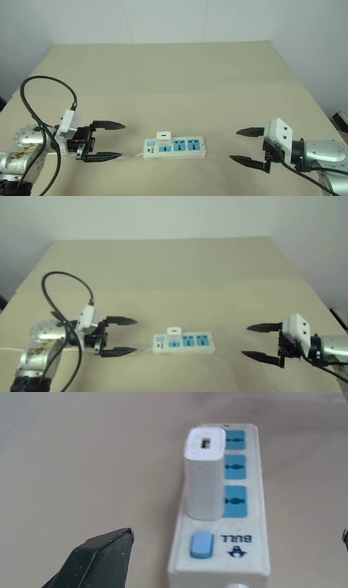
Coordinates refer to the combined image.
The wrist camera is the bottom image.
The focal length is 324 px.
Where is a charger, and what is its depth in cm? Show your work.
Pixel: (203, 472)
Endpoints: (202, 520), (205, 426)
Span in pixels = sqrt((205 - 202)^2 + (520 - 426)^2) = 94 px
Actual span: about 5.7 cm
Depth = focal length * actual span / span in pixels = 324 * 5.7 / 94 = 19.6 cm
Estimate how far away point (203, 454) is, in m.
0.18
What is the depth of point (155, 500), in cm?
28.0
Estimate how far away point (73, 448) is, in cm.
34.6
